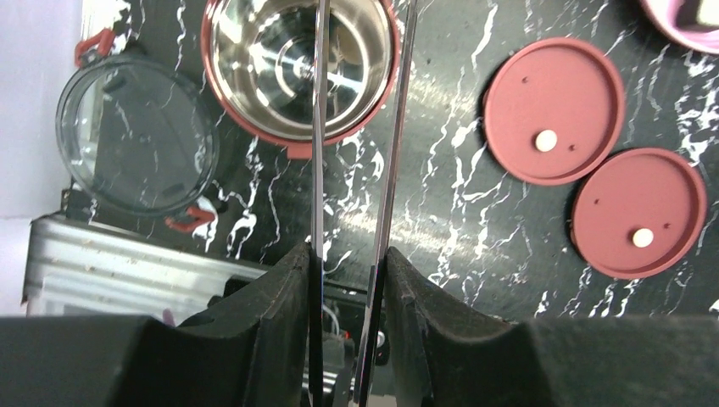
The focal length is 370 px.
In which direction and by how much should the end effector translate sideways to align with the pink plate @ 702,41?
[A] 34.0 cm to the right
[B] 34.0 cm to the left
A

